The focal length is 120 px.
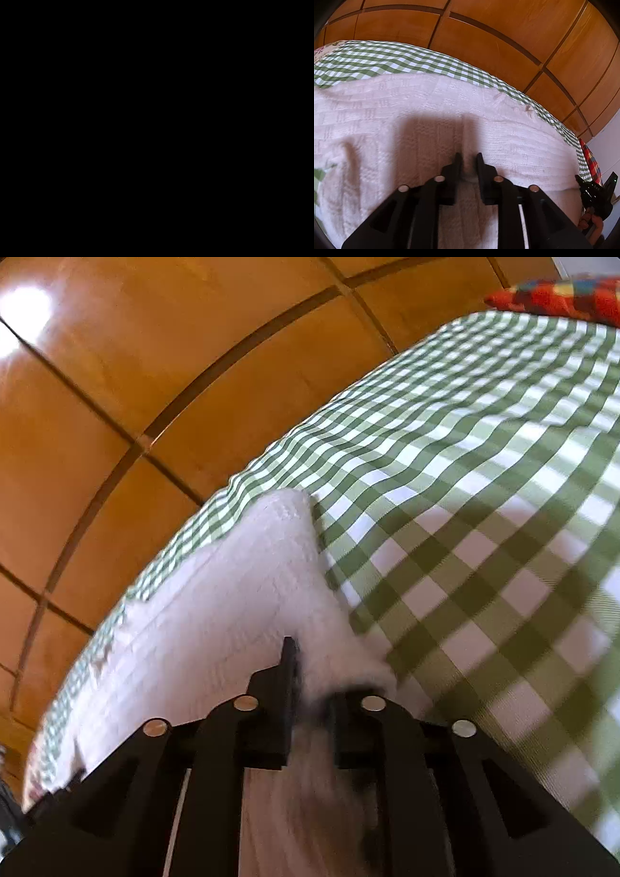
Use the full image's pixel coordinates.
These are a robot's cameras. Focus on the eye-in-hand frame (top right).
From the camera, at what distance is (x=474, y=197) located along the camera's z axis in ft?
0.33

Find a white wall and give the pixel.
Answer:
[604,153]

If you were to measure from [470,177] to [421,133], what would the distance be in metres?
0.07

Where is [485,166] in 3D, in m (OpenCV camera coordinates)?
(0.017, 0.034, 0.100)

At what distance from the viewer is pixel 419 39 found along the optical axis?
0.28 m

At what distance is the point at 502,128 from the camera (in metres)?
0.17

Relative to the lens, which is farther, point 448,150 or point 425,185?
point 448,150

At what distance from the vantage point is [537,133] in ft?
0.70

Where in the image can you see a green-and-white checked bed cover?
(371, 57)

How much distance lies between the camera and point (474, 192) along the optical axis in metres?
0.10

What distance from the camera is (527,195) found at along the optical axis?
6.1cm

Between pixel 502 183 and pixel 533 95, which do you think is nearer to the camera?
pixel 502 183

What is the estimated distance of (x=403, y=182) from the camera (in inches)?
3.26

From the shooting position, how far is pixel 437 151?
11.5cm

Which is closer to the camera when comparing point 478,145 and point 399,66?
point 478,145

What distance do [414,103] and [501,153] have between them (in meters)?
0.13

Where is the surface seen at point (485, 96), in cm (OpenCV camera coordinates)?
(3.5, -6.0, 21.3)

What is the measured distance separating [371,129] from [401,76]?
107 millimetres

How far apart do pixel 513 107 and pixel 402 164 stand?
0.764 feet
